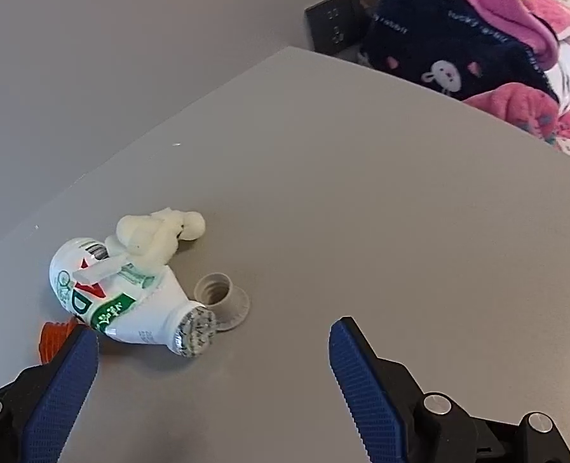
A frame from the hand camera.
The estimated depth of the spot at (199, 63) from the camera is 417 millimeters.
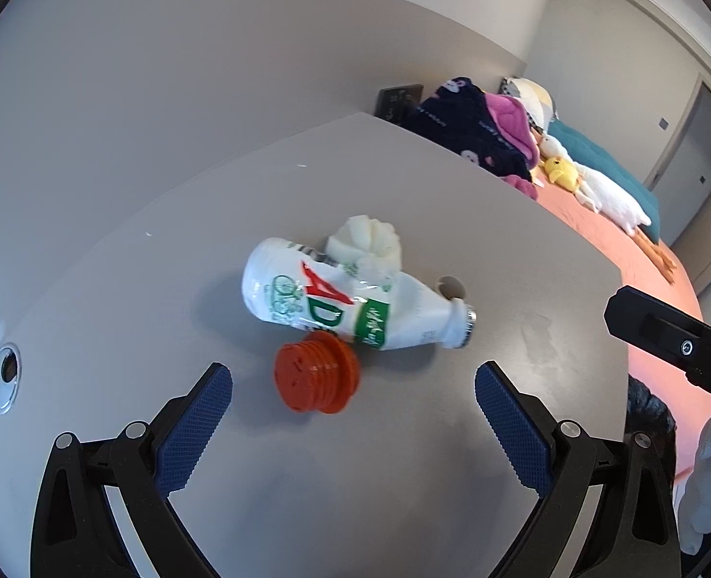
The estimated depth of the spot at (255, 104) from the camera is 264 millimeters.
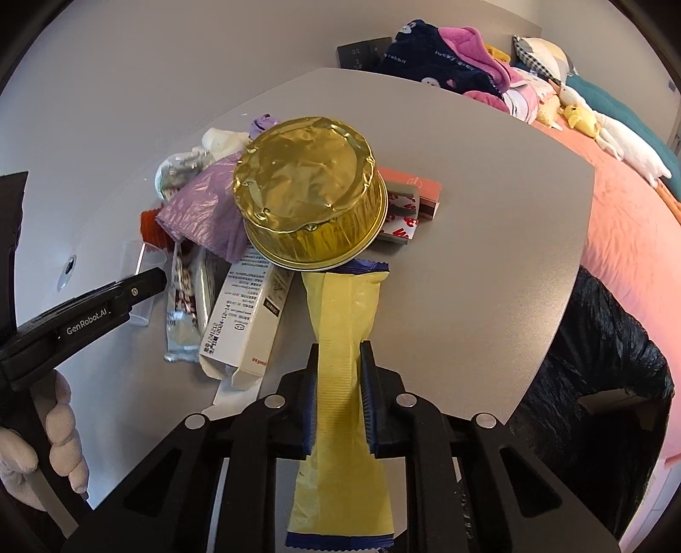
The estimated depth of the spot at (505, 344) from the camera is 123 millimeters.
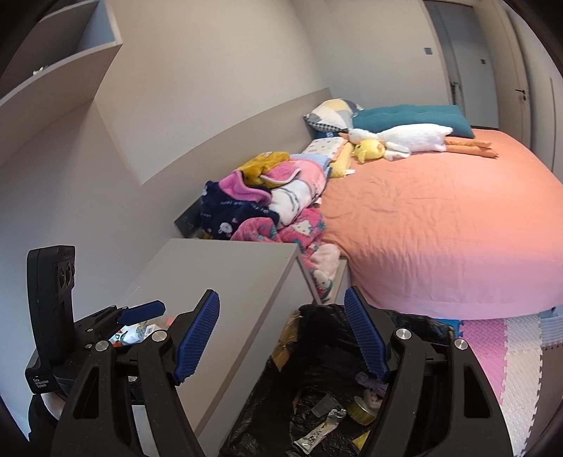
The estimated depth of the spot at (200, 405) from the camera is 227 millimeters.
